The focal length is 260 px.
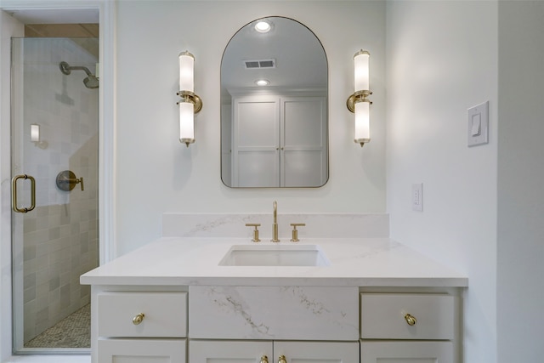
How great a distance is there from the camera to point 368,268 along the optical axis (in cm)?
89

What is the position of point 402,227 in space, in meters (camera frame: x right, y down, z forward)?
(0.63, 0.22, 1.25)

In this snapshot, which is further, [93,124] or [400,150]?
[93,124]

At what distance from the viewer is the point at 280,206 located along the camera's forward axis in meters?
1.42

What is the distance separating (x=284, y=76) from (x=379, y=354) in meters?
1.28

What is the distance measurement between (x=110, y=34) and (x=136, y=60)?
0.61 ft

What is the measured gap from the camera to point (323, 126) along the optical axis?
1.39m

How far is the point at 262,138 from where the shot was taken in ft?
4.59

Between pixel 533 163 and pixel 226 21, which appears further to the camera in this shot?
pixel 226 21

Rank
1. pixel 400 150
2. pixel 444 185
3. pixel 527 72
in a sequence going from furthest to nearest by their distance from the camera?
1. pixel 400 150
2. pixel 444 185
3. pixel 527 72

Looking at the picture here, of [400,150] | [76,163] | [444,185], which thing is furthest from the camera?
[76,163]

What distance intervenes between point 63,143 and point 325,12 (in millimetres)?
1820

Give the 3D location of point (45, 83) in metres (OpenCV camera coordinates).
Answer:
(-1.44, -0.62, 1.62)

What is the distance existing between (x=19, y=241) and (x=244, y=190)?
141 centimetres

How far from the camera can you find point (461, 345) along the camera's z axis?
813 millimetres

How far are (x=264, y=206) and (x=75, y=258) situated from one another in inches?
58.9

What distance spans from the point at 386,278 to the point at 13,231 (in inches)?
79.4

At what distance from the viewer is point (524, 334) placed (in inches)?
26.6

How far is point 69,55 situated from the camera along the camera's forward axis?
167 cm

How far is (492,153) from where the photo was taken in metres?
0.69

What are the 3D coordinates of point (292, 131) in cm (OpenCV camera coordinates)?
(11, -27, 139)

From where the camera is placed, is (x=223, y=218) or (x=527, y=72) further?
(x=223, y=218)

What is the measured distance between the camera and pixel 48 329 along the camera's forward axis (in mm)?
1648
